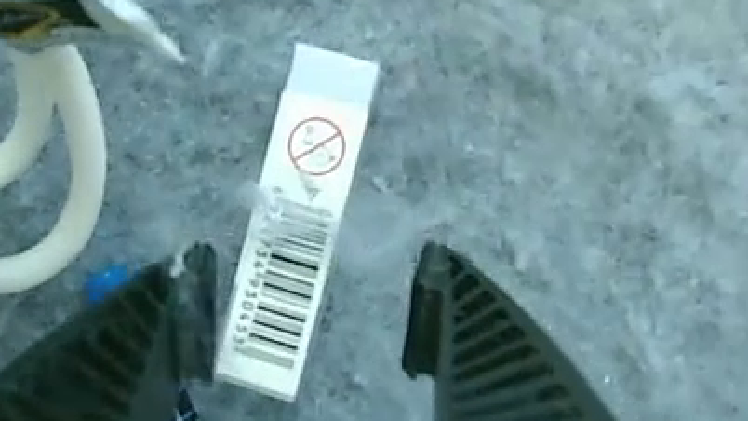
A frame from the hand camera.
the white barcode tag at x=324, y=103 overall length	6cm.
the white barcode tag at x=324, y=103 z-depth	14cm.
